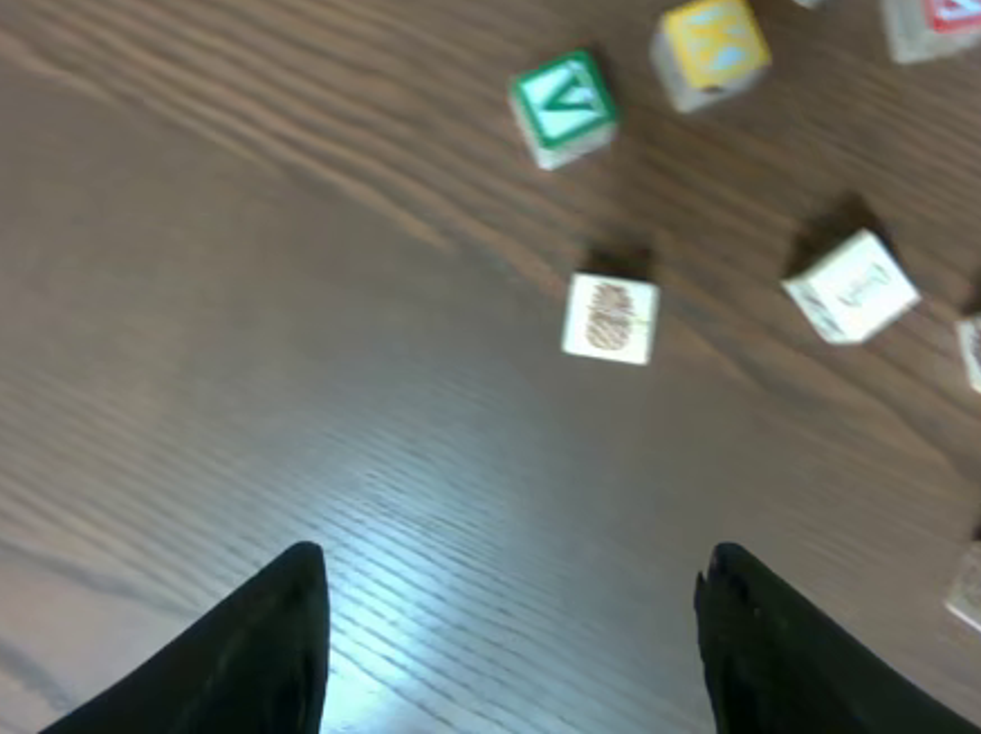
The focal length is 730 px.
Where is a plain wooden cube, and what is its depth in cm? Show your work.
Pixel: (609, 322)
Opposite edges: (566, 312), (653, 325)
Apparent size = √((653 - 566)² + (325 - 312)²) = 88 px
Real size ≈ 3.2 cm
Depth = focal length · real size / apparent size = 730 · 3.2 / 88 = 26.5 cm
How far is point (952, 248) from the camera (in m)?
0.292
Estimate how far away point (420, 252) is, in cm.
30.2
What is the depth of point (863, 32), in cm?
29.6
